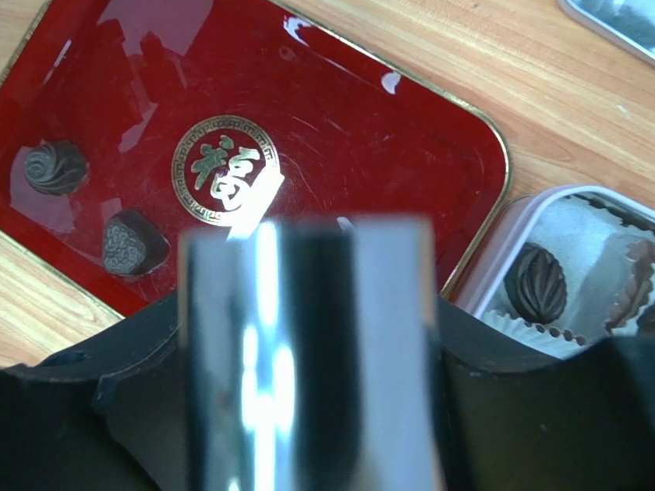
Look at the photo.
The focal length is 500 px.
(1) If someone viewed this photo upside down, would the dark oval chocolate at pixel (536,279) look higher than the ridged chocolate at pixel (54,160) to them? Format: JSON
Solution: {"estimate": "yes"}
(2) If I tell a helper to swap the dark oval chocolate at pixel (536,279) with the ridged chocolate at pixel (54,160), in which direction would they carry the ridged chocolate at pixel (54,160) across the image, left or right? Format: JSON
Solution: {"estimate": "right"}
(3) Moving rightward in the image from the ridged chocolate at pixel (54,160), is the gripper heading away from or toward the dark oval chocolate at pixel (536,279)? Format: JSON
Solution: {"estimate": "toward"}
